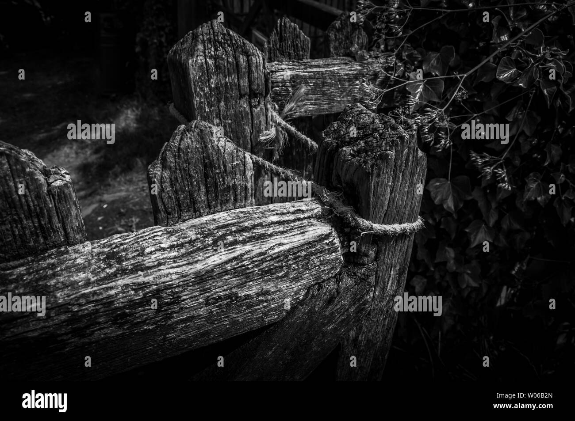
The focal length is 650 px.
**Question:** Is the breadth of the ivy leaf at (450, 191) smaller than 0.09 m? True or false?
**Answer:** true

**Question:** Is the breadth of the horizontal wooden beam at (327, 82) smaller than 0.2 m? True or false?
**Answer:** true

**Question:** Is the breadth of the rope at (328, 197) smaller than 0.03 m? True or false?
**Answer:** true

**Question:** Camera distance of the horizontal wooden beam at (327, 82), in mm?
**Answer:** About 934 mm.

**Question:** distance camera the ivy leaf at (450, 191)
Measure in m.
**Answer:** It's about 0.987 m away.

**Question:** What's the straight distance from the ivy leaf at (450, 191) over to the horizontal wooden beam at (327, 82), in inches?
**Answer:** Roughly 9.9 in.

